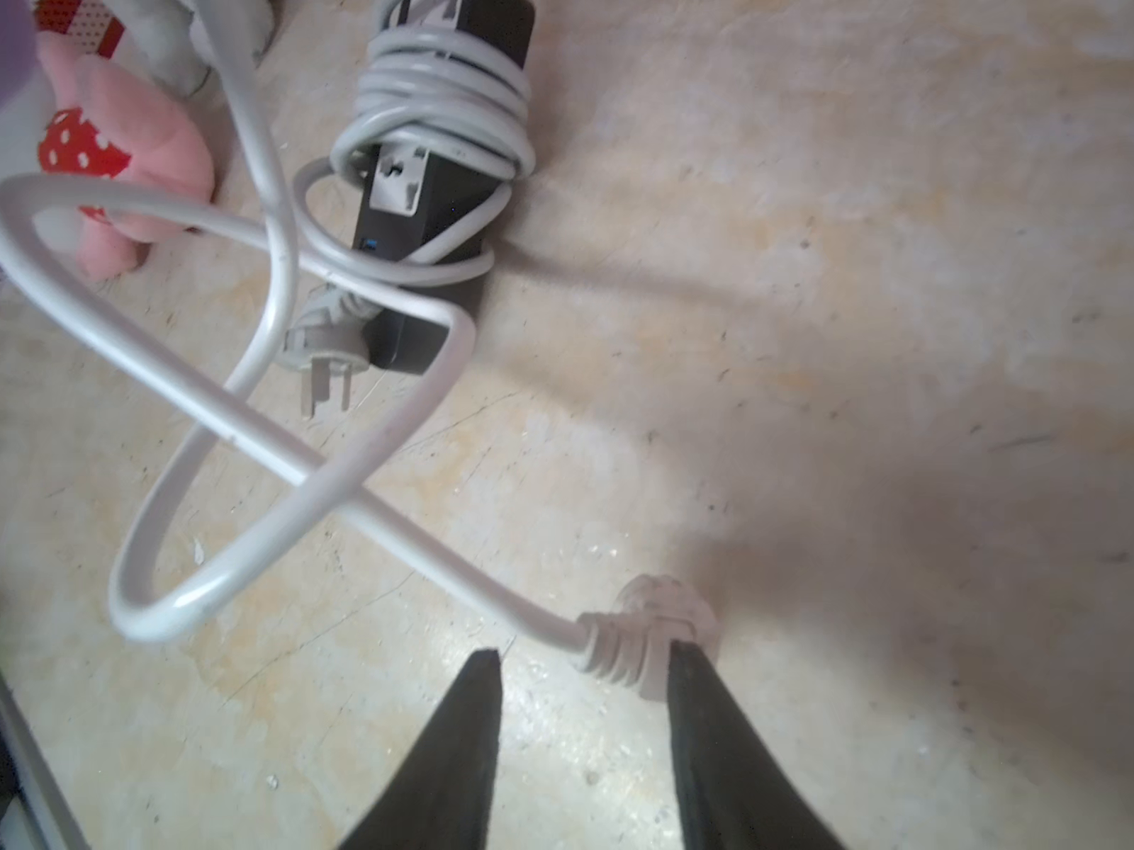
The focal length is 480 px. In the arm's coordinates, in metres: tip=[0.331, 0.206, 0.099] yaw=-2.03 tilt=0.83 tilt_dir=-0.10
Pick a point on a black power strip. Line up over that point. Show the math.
Black power strip: at (434, 190)
Spot straight below the gripper: (630, 660)
Error right in the image ≈ -0.073 m
Error up in the image ≈ 0.156 m
Image right, in the arm's axes = (cos(yaw), sin(yaw)) = (cos(-2.03), sin(-2.03)) = (-0.443, -0.896)
Image up, in the arm's axes = (-sin(yaw), cos(yaw)) = (0.896, -0.443)
Move = error right × image right + error up × image up = -0.073 × (-0.443, -0.896) + 0.156 × (0.896, -0.443) = (0.172, -0.004) m
Target = tip + move = (0.331, 0.206) + (0.172, -0.004) = (0.503, 0.202) m
Distance to move = √(0.172² + (-0.004)²) = 0.172 m
Already lined up (within 0.02 m)? 0.172 ≥ 0.02, so no
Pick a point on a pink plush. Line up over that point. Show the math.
Pink plush: at (122, 134)
Spot straight below the gripper: (630, 660)
Error right in the image ≈ -0.306 m
Error up in the image ≈ 0.258 m
Image right, in the arm's axes = (cos(yaw), sin(yaw)) = (cos(-2.03), sin(-2.03)) = (-0.443, -0.896)
Image up, in the arm's axes = (-sin(yaw), cos(yaw)) = (0.896, -0.443)
Move = error right × image right + error up × image up = -0.306 × (-0.443, -0.896) + 0.258 × (0.896, -0.443) = (0.367, 0.160) m
Target = tip + move = (0.331, 0.206) + (0.367, 0.160) = (0.698, 0.366) m
Distance to move = √(0.367² + 0.160²) = 0.400 m
Already lined up (within 0.02 m)? 0.400 ≥ 0.02, so no
